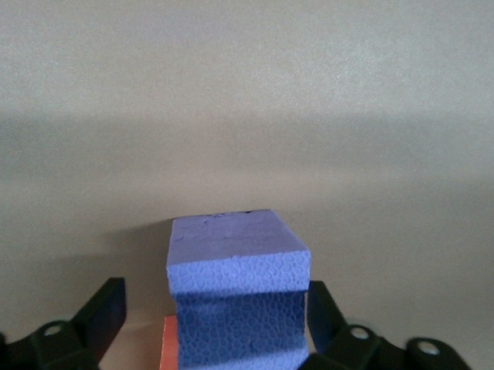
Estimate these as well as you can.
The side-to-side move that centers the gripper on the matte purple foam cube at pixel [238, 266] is 1.1 centimeters right.
